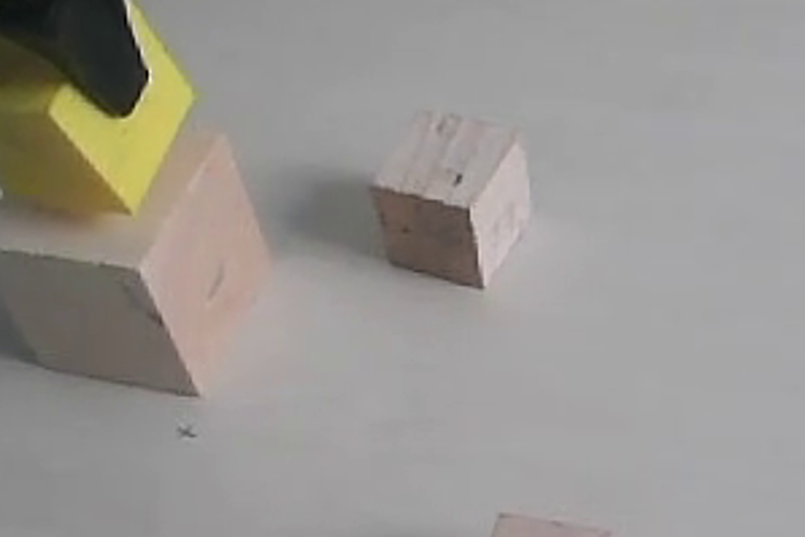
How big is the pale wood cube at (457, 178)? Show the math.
True size ≈ 6.8 cm
Opposite edges: (430, 275), (474, 122)
Apparent size = √((474 - 430)² + (275 - 122)²) = 159 px
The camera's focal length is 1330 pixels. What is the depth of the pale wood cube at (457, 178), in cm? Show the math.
Depth = focal length × true size / apparent size = 1330 × 6.8 / 159 = 56.9 cm
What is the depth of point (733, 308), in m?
0.54
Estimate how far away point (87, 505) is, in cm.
53.4
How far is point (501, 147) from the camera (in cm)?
55.4
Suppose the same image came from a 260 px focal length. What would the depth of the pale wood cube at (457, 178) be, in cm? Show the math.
Depth = focal length × true size / apparent size = 260 × 6.8 / 159 = 11.1 cm
